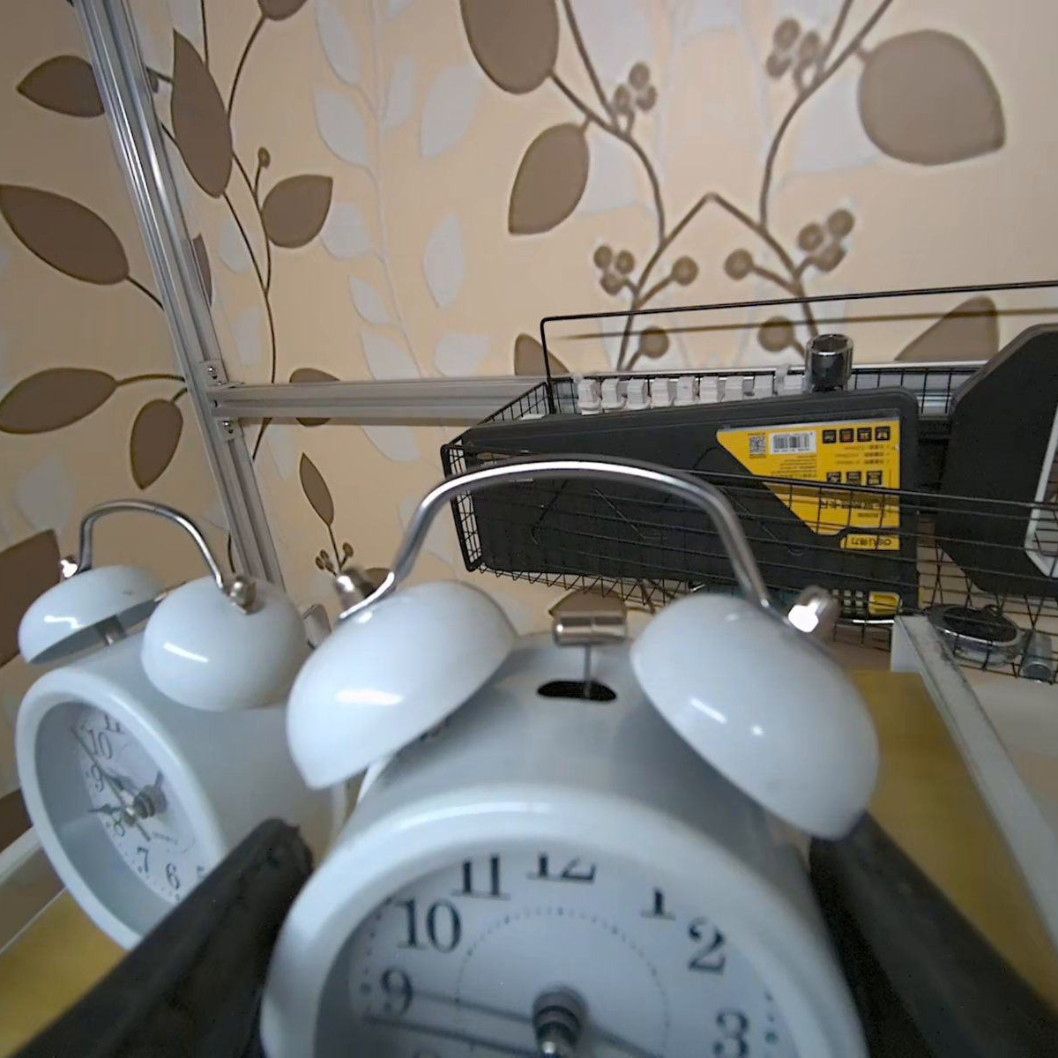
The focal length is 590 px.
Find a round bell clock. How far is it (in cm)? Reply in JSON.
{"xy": [560, 894], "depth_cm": 6.7}
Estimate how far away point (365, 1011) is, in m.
0.073
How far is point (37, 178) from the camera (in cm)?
59.2
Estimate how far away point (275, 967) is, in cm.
6.9
